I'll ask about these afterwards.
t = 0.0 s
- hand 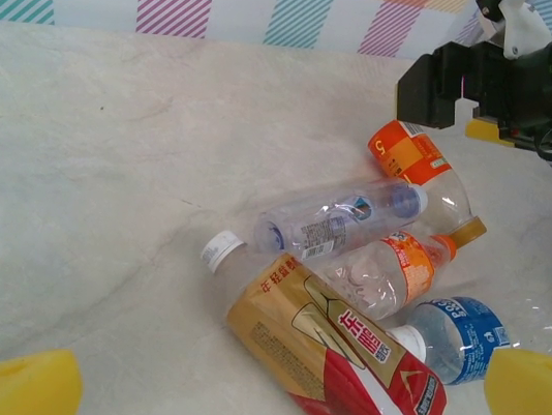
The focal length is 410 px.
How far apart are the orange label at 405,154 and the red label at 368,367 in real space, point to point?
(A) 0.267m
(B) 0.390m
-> A
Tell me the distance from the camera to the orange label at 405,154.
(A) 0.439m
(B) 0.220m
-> A
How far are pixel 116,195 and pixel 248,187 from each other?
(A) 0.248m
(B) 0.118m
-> B
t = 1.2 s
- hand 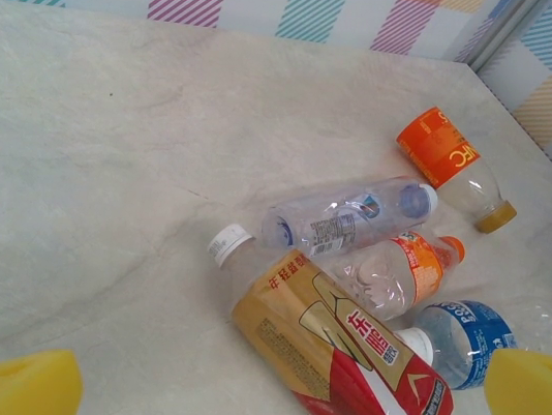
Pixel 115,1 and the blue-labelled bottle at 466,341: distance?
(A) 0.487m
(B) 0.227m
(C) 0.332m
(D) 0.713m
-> A
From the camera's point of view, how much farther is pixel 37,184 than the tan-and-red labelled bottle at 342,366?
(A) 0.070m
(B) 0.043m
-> A
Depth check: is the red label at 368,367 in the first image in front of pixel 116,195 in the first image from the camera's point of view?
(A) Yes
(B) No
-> A
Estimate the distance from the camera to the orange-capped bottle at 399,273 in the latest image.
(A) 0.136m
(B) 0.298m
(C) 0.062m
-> B
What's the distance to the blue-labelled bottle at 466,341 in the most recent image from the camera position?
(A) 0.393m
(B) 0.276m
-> B
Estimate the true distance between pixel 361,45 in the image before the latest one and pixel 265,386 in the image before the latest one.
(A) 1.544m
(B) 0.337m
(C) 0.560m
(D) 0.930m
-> C
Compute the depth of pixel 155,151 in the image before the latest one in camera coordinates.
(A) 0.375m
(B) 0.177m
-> A
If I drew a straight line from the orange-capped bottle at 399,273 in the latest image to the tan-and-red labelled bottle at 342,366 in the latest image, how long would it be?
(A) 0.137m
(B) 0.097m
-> B
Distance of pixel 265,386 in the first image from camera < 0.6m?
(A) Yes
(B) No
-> A
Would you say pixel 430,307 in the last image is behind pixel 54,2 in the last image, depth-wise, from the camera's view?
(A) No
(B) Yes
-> A
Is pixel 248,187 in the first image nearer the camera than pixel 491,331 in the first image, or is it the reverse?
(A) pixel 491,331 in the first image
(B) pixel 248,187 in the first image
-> A
